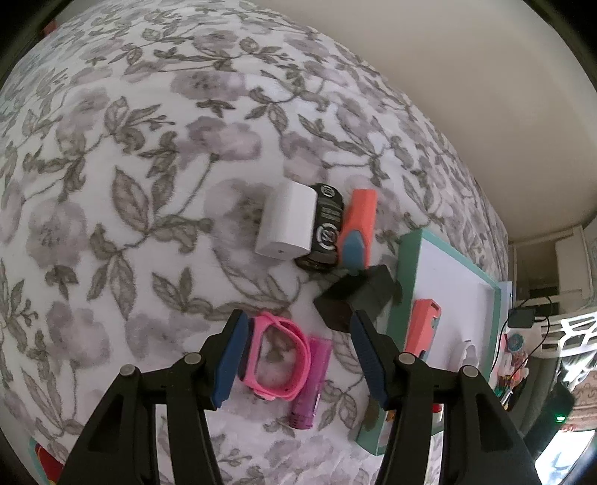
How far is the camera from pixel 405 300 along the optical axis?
0.188m

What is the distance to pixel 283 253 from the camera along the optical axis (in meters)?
0.152

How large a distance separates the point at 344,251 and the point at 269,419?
14.2 cm

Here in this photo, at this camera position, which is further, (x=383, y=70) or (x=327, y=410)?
(x=383, y=70)

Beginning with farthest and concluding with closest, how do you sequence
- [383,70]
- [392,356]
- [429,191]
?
[383,70] → [429,191] → [392,356]

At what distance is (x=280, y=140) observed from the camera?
0.187 metres

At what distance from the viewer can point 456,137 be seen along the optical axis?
36.2 centimetres

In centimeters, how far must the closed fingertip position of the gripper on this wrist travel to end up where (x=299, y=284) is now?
4.5

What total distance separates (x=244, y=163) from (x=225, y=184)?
2.5cm

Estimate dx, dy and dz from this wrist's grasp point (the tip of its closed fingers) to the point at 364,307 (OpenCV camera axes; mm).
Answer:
(45, -1, 16)

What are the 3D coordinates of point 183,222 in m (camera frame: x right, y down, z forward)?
(-0.080, -0.024, 0.145)

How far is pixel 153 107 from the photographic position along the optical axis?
14.2 centimetres

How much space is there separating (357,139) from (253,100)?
0.395 ft

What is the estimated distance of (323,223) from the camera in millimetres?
160

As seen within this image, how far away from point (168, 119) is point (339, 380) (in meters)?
0.268

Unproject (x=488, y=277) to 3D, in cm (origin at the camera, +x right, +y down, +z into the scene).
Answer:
(30.3, 3.3, 27.0)

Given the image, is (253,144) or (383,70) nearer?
(253,144)

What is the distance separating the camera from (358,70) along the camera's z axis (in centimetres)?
26.7

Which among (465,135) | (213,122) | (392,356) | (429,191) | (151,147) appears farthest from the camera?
(465,135)

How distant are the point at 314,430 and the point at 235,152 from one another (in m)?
0.245

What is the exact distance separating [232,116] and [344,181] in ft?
0.400

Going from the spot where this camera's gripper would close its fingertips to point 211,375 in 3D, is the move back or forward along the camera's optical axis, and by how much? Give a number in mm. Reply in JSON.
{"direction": "back", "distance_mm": 61}

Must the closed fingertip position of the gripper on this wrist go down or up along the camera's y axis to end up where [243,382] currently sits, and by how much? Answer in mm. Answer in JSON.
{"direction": "down", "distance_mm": 48}

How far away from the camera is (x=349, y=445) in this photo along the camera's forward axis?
6.55 inches

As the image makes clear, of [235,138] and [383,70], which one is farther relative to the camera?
[383,70]

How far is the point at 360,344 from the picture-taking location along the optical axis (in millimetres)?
98

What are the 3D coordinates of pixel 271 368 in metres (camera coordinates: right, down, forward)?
(-0.019, 0.082, 0.154)
